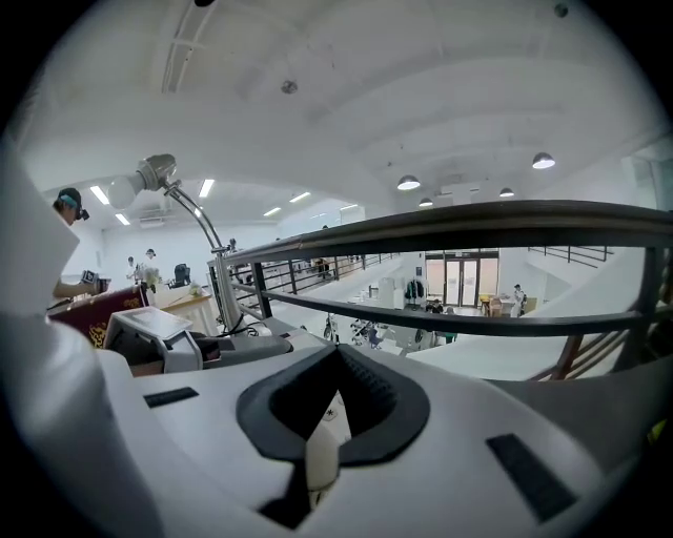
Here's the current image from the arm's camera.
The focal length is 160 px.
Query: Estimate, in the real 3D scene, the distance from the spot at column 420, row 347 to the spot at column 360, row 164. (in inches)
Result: 231.2 in
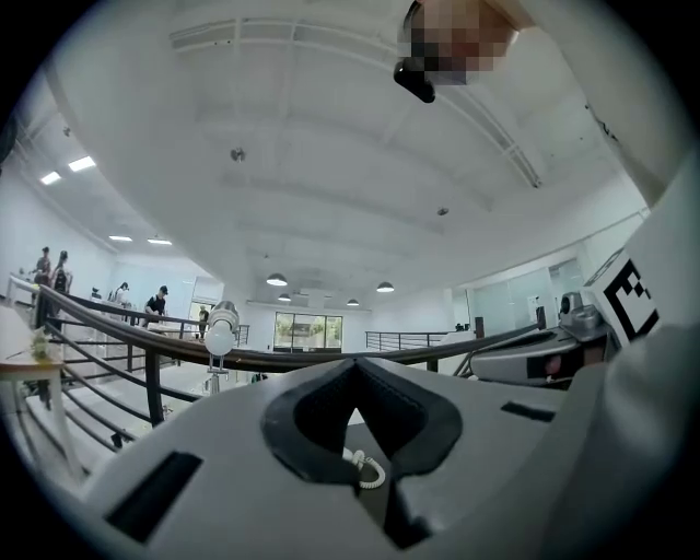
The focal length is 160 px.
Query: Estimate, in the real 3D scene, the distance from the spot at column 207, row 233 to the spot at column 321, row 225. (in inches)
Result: 105.8 in
